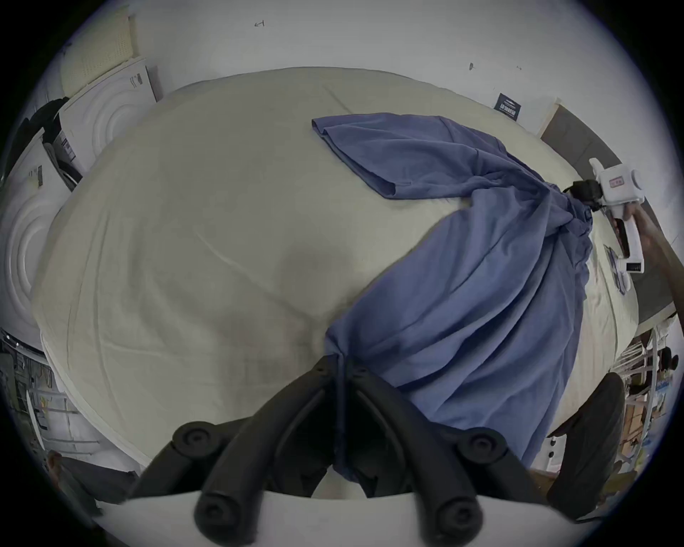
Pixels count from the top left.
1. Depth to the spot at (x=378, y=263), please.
13.8 cm
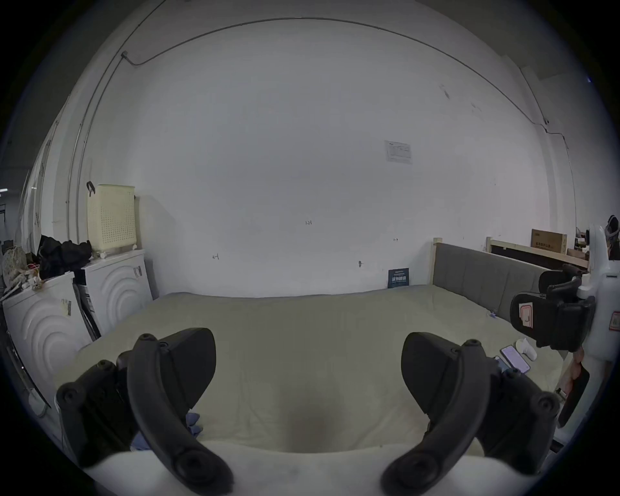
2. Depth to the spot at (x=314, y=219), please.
113.5 cm
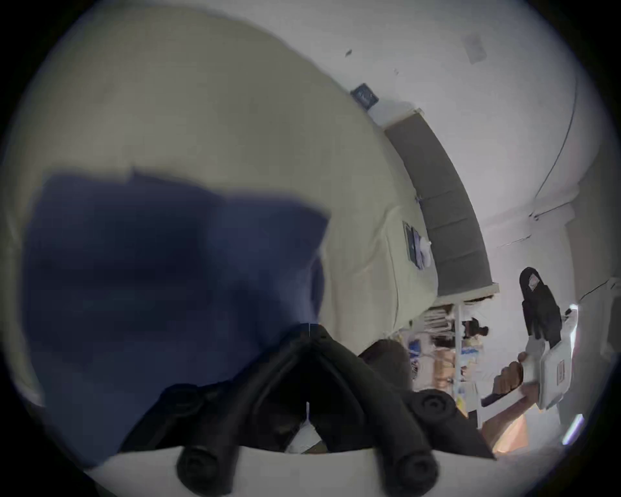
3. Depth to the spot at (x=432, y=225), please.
76.3 cm
